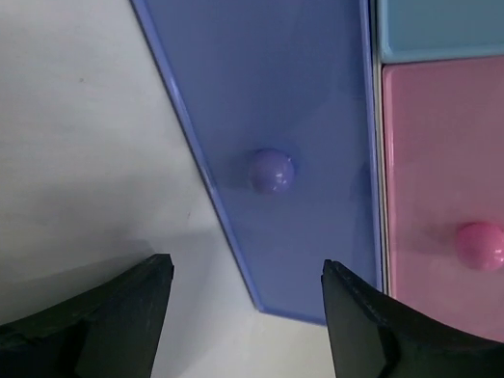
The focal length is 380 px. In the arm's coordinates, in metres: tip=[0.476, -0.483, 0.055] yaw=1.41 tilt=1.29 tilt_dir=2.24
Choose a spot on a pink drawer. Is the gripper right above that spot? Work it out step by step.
Pink drawer: at (476, 128)
Where the gripper would land: (170, 259)
Error right in the image ≈ 0.012 m
Error up in the image ≈ 0.051 m
Image right, in the arm's axes = (cos(yaw), sin(yaw)) = (cos(1.41), sin(1.41)) = (0.160, 0.987)
Image up, in the arm's axes = (-sin(yaw), cos(yaw)) = (-0.987, 0.160)
Move = error right * image right + error up * image up = 0.012 * (0.160, 0.987) + 0.051 * (-0.987, 0.160) = (-0.048, 0.020) m
Goal = tip + move = (0.476, -0.483) + (-0.048, 0.020) = (0.428, -0.463) m
Length of the move = sqrt((-0.048)^2 + 0.020^2) = 0.052 m
Lined up (within 0.02 m)? 0.052 >= 0.02, so no
